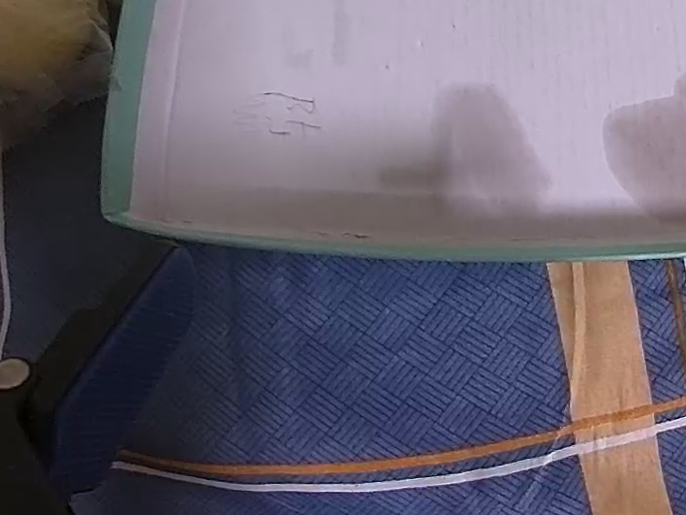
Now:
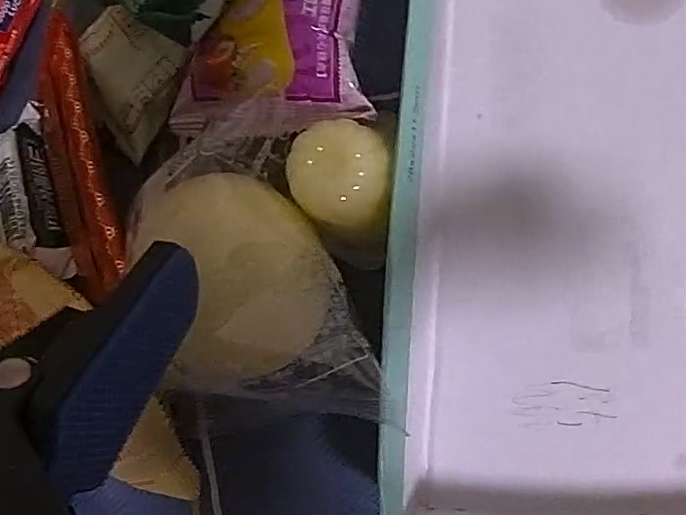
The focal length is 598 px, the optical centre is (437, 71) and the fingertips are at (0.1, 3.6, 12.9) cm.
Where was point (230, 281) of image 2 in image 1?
out of view
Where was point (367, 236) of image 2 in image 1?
out of view
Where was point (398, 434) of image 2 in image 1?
[127, 130]
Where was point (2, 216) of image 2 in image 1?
out of view
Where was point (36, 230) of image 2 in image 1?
out of view
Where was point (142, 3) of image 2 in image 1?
out of view
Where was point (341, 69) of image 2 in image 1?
out of view
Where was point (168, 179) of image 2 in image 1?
out of view
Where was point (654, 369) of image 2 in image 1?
[353, 85]
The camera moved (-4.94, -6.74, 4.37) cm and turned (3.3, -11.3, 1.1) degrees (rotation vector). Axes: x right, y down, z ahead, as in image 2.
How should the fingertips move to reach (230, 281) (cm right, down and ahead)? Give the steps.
In image 1: out of view, so can't triangulate
Depth by eye ≈ 13.3 cm
Right of the camera ≈ -5.0 cm
Down from the camera ≈ 5.1 cm
Offset = (right, down, depth) − fingertips = (-5.0, 5.1, 13.3) − (0.1, 3.6, 12.9) = (-5.1, 1.5, 0.4) cm
Between the fingers? no
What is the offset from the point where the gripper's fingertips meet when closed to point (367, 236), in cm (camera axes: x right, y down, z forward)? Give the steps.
In image 1: out of view, so can't triangulate
Depth by eye ≈ 15.4 cm
Right of the camera ≈ -1.9 cm
Down from the camera ≈ 4.4 cm
Offset = (right, down, depth) − fingertips = (-1.9, 4.4, 15.4) − (0.1, 3.6, 12.9) = (-2.0, 0.8, 2.5) cm
Between the fingers? no
